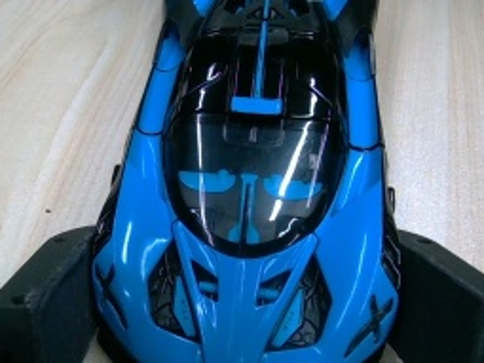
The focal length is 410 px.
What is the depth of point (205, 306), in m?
0.076
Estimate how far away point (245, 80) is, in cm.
9.0
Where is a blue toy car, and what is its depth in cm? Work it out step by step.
Position in the image: (245, 270)
Edge pixels: (103, 211), (391, 211)
Span in the image = 391 - 103 = 288 px
True span ≈ 5.9 cm
Distance from the camera = focal length · true span / span in the image = 410 · 5.9 / 288 = 8.4 cm
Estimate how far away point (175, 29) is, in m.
0.107
